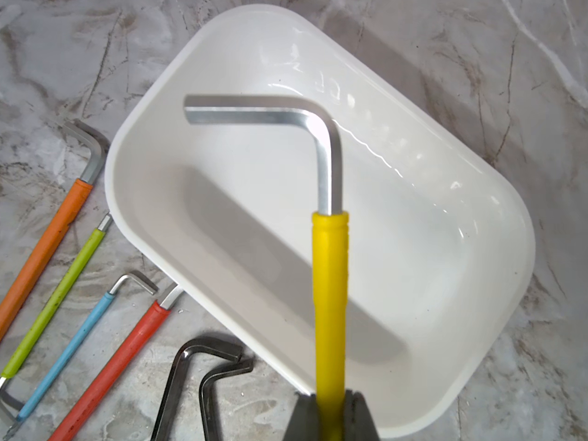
closer to camera: pixel [484, 250] or pixel [398, 37]?
pixel [484, 250]
Could you estimate how far pixel [537, 284] is from the camera in cm?
around 22 centimetres
What's the camera depth reading for pixel [515, 156] in cm?
around 23 centimetres
Distance of the hex key located at [330, 270] from the lens in cm?
around 8 centimetres
Any idea how far the hex key located at [330, 270] is from pixel [484, 250] in cm?
around 18 centimetres
Which object has the greater depth, the box located at [471, 226] or pixel [446, 28]?
pixel [446, 28]
Taking 40 centimetres as the threshold, is pixel [237, 19] beyond it from the camera? Yes or no?
no
